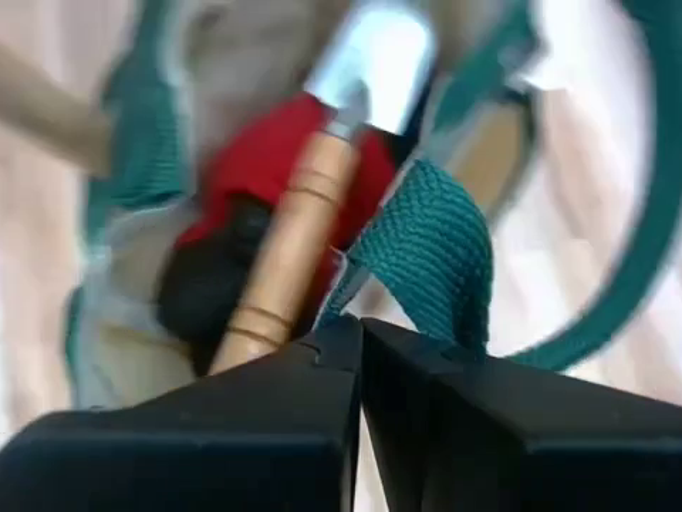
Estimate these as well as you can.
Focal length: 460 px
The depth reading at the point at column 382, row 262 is 10.9 centimeters.
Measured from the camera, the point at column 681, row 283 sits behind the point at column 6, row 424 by 6.1 centimeters.
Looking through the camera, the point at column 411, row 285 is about 10.9 centimeters away.
